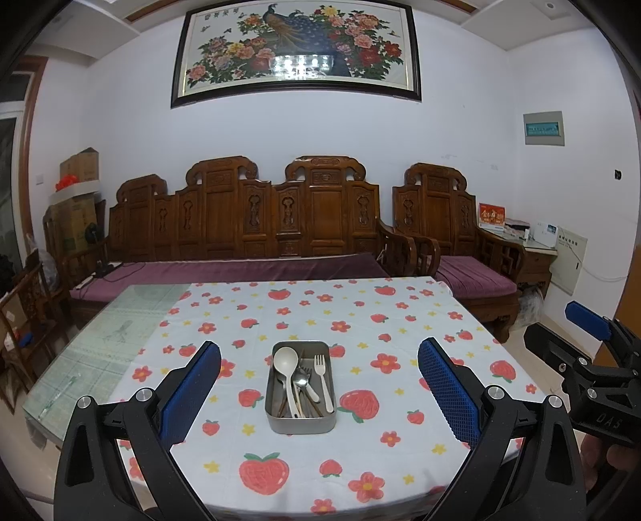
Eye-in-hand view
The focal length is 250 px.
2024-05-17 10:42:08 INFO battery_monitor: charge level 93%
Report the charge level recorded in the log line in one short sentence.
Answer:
The charge level was 93%.
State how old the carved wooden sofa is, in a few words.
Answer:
Can't tell from the photo.
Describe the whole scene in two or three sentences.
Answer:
A table with a strawberry-and-flower cloth stands in a white-walled room, with a grey tray of utensils on top. Behind it are carved wooden seats with purple cushions, and a framed picture of a peacock and flowers hangs on the wall. Black gripper jaws with blue pads reach in from the bottom of the view.
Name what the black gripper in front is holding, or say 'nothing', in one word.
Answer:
Nothing
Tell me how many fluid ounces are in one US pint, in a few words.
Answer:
16 US fluid ounces
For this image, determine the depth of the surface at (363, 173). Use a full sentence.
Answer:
The surface at (363, 173) is at a depth of 150.7cm.
